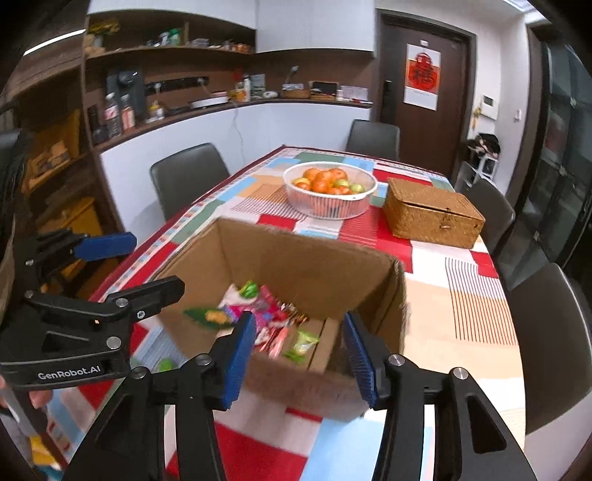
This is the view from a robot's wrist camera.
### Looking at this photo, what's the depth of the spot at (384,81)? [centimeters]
It's roughly 160.6 centimeters from the lens.

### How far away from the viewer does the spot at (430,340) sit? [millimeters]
Around 297 millimeters.

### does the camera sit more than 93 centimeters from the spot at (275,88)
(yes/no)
Yes

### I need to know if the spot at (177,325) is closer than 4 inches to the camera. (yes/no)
No

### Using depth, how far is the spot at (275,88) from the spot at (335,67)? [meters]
Straight line: 0.643 meters.

